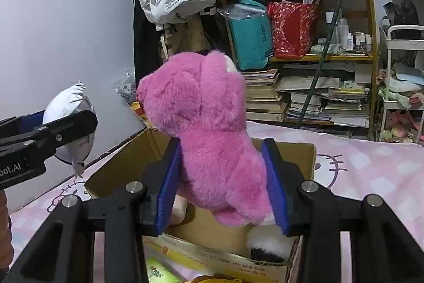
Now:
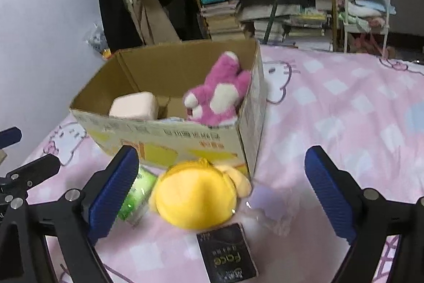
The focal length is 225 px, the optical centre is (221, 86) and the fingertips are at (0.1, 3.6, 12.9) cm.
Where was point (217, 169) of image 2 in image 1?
out of view
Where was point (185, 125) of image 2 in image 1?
[226, 256]
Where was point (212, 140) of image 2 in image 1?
[254, 270]
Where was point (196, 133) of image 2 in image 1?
[237, 263]
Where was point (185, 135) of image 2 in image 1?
[223, 261]
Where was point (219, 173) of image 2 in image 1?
out of view
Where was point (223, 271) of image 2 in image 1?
out of view
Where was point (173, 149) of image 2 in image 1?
[203, 263]
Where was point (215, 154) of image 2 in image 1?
[252, 277]
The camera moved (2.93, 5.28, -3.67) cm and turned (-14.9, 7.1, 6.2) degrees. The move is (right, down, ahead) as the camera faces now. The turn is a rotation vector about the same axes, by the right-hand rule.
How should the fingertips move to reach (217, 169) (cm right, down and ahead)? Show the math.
In image 1: out of view, so can't triangulate
Estimated depth ~ 22.5 cm
Right of the camera ~ -0.4 cm
Down from the camera ~ 8.7 cm
Offset = (right, down, depth) - fingertips = (-0.4, 8.7, 22.5) - (0.1, 3.6, 12.9) = (-0.5, 5.1, 9.6) cm
Between the fingers? no
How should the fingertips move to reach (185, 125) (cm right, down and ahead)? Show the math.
In image 1: (226, 256)
Lens distortion: too large to triangulate
Estimated depth ~ 19.4 cm
Right of the camera = (x - centre x) * depth / focal length = (185 - 221) * 19.4 / 225 = -3.1 cm
Down from the camera = (y - centre y) * depth / focal length = (125 - 86) * 19.4 / 225 = 3.4 cm
Offset = (right, down, depth) - fingertips = (-3.1, 3.4, 19.4) - (0.1, 3.6, 12.9) = (-3.2, -0.2, 6.5) cm
Between the fingers? no
